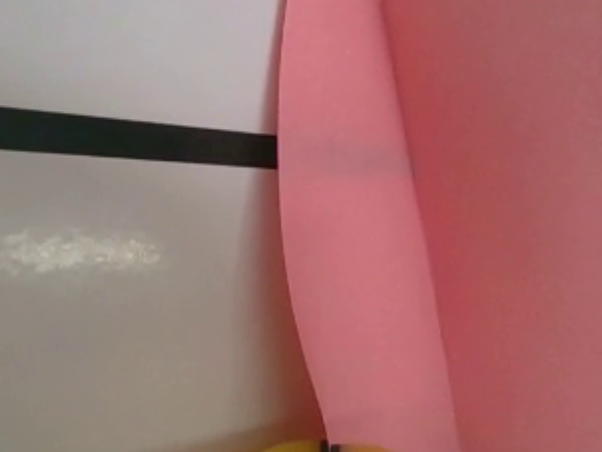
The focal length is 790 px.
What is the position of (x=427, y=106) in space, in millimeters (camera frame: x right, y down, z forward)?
(17, -16, 103)

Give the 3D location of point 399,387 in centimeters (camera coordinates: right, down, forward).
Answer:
(1.3, 2.1, 10.4)

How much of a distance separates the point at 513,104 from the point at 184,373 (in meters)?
0.051

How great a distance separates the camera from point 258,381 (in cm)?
9.3

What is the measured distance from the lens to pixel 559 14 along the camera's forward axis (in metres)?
0.092

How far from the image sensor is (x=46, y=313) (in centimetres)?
7.6

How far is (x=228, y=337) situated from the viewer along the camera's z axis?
9.0 cm

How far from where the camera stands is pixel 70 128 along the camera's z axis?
0.253 ft

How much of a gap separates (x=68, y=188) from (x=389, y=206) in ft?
0.142

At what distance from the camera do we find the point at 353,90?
0.328ft

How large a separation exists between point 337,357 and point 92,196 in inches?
1.47

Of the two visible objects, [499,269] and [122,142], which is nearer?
[122,142]

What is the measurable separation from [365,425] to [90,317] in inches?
1.55

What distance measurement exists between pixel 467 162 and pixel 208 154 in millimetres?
35

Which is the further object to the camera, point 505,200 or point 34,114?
point 505,200

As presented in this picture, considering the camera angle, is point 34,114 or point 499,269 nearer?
point 34,114

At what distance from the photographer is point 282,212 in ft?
0.308

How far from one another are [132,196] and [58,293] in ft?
0.040

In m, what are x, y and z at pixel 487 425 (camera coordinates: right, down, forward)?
(0.026, 0.027, 0.109)

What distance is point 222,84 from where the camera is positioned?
0.290ft

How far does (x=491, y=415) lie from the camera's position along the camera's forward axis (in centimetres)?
10.8
